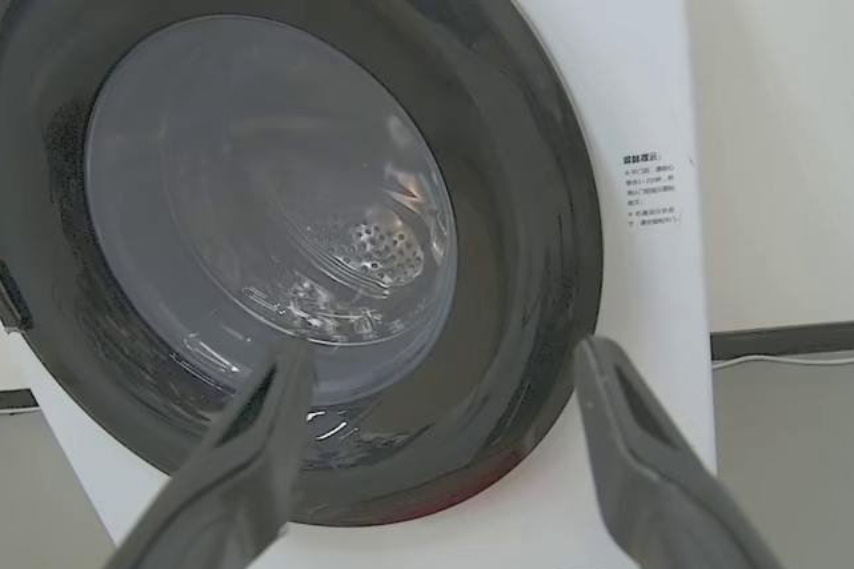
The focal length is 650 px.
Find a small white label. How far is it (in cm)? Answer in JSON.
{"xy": [652, 173], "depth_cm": 40.5}
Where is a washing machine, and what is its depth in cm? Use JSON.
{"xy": [267, 0], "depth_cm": 39.6}
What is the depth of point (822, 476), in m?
0.74
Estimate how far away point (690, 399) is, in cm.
45.3
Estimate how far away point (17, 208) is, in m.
0.50
